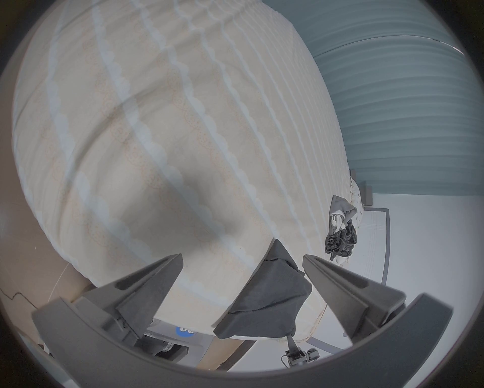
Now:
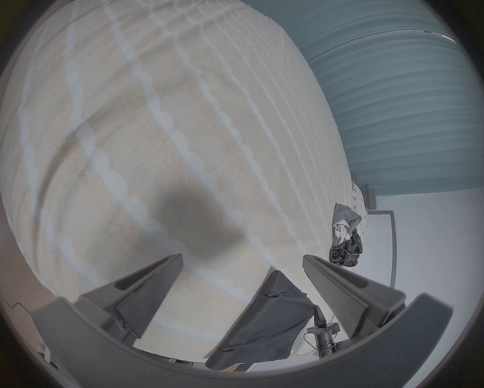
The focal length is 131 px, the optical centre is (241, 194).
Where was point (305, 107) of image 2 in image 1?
[309, 102]
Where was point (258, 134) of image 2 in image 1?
[270, 124]
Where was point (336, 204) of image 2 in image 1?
[334, 195]
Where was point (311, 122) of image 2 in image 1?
[315, 117]
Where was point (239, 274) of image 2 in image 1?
[251, 243]
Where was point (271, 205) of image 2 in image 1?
[278, 186]
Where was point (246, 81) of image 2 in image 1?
[260, 77]
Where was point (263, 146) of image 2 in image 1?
[273, 135]
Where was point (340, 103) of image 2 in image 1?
[343, 101]
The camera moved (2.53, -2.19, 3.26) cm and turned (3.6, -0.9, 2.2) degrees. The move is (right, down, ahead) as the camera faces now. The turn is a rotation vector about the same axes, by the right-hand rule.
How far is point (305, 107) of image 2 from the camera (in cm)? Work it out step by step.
Same point in image 1: (309, 102)
Lens distortion: too large to triangulate
Depth ≈ 38.4 cm
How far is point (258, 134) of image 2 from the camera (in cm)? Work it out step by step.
Same point in image 1: (270, 124)
Lens distortion: too large to triangulate
Depth ≈ 20.9 cm
